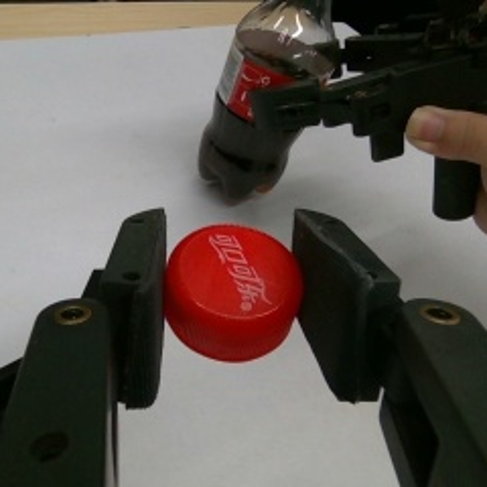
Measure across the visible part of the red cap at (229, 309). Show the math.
Physical span: about 3.3 cm
Opposite edges: (221, 361), (243, 228)
Span in pixels = sqrt((243 - 221)^2 + (361 - 228)^2) = 135 px
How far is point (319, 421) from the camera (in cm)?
24.8
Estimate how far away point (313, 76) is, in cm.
24.7
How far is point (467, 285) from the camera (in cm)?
35.4
